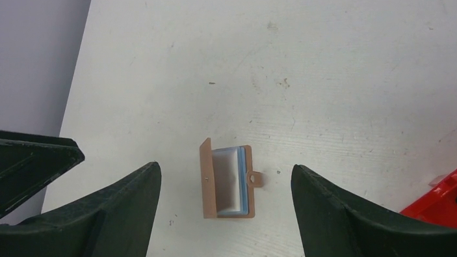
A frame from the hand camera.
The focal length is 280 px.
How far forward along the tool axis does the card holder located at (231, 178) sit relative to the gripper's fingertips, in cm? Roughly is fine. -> Looks like 14 cm.
